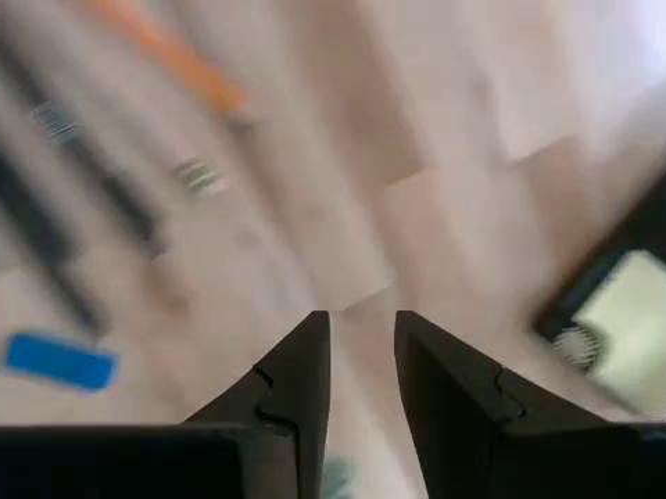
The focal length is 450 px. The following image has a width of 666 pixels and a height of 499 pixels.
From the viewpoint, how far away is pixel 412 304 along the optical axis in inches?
10.24

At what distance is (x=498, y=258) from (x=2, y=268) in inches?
10.25

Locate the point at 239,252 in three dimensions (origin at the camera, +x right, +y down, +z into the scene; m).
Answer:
(-0.049, 0.002, 0.234)

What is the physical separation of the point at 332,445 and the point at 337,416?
2.1cm

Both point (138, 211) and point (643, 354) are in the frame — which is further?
point (643, 354)

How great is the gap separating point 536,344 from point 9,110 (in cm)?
31.0

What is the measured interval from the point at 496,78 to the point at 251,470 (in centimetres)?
24.3

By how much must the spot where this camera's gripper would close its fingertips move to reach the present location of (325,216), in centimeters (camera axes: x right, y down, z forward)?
(-1.3, -3.6, 12.8)

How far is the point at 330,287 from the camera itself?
24.8 centimetres

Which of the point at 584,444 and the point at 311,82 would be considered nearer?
the point at 584,444

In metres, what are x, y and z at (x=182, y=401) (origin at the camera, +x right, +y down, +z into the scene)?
(-0.084, 0.085, 0.249)

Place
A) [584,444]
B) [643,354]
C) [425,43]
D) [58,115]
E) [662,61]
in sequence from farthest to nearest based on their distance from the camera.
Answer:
[643,354] > [662,61] > [425,43] > [58,115] > [584,444]

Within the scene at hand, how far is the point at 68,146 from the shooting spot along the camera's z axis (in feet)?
0.673

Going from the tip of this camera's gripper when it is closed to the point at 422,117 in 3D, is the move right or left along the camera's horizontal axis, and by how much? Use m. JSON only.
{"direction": "right", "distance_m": 0.037}

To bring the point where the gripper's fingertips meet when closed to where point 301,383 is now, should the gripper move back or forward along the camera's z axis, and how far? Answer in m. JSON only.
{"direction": "back", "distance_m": 0.041}

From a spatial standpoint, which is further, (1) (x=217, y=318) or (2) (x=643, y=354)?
(2) (x=643, y=354)

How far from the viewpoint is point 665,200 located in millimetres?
260

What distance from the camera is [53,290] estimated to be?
0.220 m

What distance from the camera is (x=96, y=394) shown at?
0.239m

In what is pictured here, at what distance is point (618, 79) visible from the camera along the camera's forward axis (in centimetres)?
24.8

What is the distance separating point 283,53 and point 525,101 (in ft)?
0.424

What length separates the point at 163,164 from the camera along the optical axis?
21.5 cm

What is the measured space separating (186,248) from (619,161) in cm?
24.6

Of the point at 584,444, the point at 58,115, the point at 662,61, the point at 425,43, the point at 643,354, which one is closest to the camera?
the point at 584,444

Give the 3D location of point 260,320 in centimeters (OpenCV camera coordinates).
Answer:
(-4.0, 3.9, 24.6)

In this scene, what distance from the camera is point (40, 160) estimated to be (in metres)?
0.205

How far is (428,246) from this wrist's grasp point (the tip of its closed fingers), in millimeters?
151
